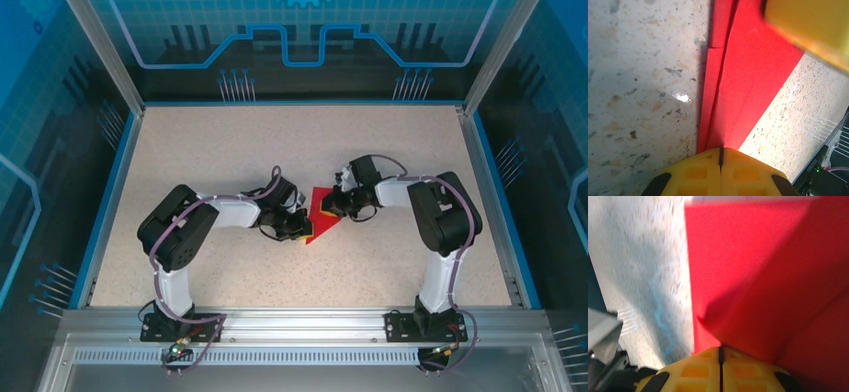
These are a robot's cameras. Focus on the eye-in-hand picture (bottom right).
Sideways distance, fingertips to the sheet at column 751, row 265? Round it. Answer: 1 cm right to line up with the sheet at column 751, row 265.
